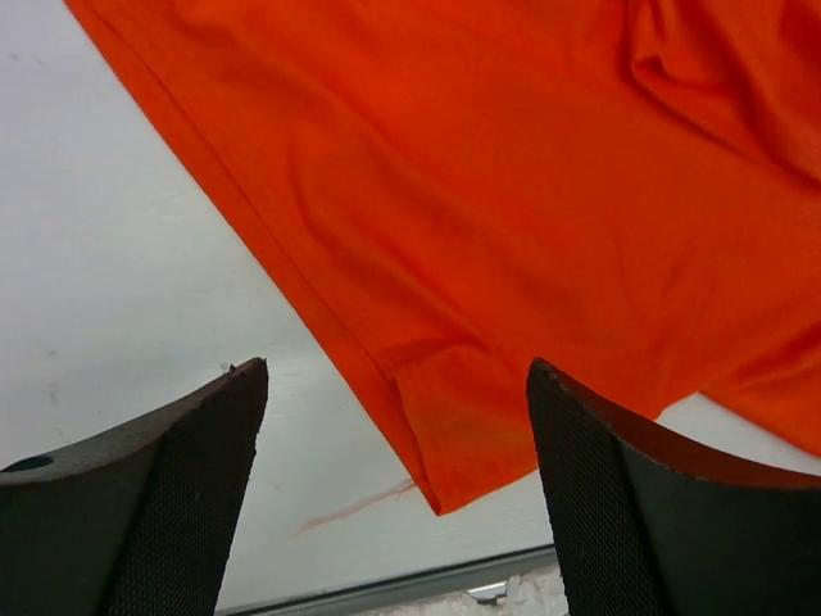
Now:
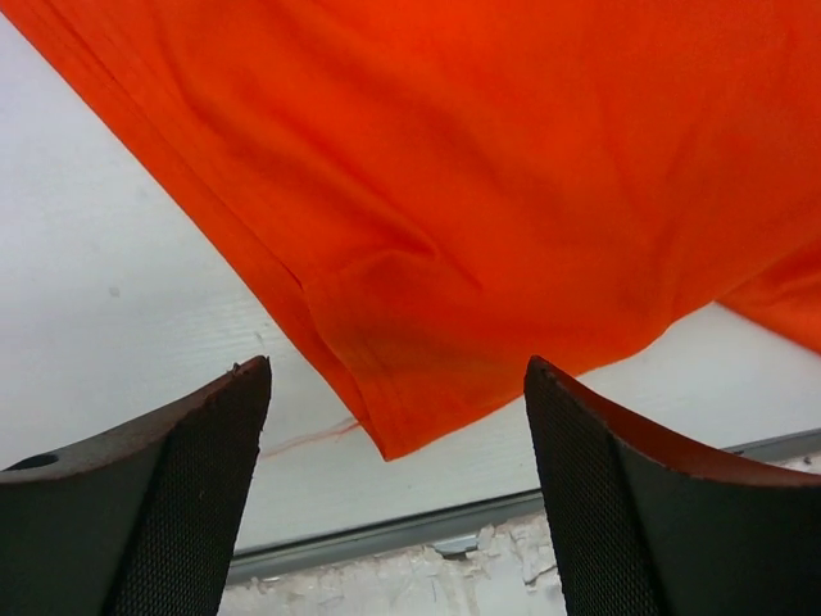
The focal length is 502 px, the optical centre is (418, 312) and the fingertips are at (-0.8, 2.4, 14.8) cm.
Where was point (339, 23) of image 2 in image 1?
[428, 177]
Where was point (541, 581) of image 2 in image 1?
out of view
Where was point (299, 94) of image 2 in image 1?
[394, 225]
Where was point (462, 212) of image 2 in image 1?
[510, 319]
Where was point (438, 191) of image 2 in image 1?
[493, 303]
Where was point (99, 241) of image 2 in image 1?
[218, 325]
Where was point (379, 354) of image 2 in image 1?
[439, 427]
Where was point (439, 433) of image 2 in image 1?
[482, 491]
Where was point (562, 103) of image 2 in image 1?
[585, 242]
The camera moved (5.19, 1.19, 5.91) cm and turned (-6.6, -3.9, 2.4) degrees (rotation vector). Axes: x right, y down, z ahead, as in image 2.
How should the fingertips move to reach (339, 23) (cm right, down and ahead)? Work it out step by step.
Match in image 1: (428, 177)
Lens distortion: small
Without the rotation = (428, 177) rotated by (6.6, 3.9, -2.4) degrees = (456, 111)
Disparity in x = 456 - 339 = 117 px
Pixels from centre = 456 - 418 = 38 px
Depth = (focal length × move right - pixels from centre × move ahead) / disparity = (502 × 5.19 - 38 × 5.91) / 117 = (2605.38 - 224.58) / 117 = 2380.8 / 117 = 20.3 cm
Right of the camera ≈ -3.3 cm
Down from the camera ≈ -11.8 cm
From the fingertips = (right, down, depth) - fingertips = (-3.3, -11.8, 20.3) - (-0.8, 2.4, 14.8) = (-2.5, -14.2, 5.5) cm
Between the fingers? no
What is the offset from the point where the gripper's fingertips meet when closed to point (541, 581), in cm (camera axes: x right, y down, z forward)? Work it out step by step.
Match in image 1: out of view, so can't triangulate
Estimated depth ≈ 26.5 cm
Right of the camera ≈ 6.6 cm
Down from the camera ≈ 14.4 cm
From the fingertips = (right, down, depth) - fingertips = (6.6, 14.4, 26.5) - (-0.8, 2.4, 14.8) = (7.4, 12.0, 11.7) cm
Between the fingers? no
